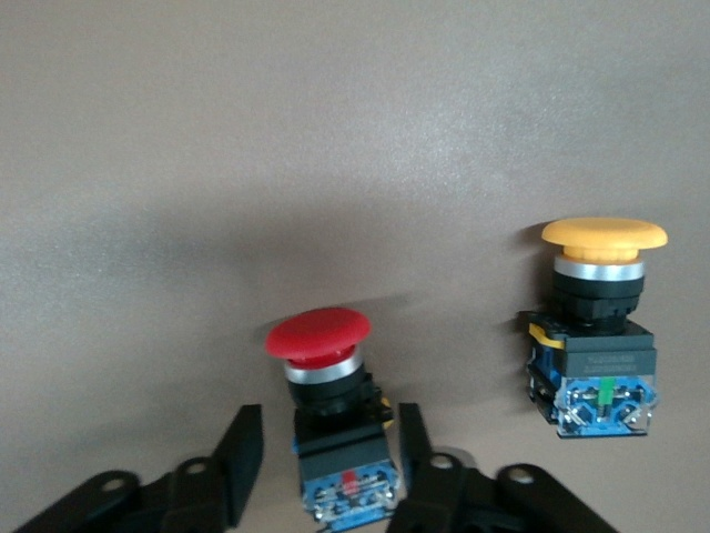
### How far would I have to move to get from the spot at [304, 474] to the spot at [355, 49] in a straight line, in m?
0.156

### From this vantage point, how far off is the spot at [517, 58], in m?
0.158

### How far does the camera sit from the orange-capped button near [600, 333], in m?
0.151

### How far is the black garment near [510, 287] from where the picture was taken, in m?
No black garment in view.

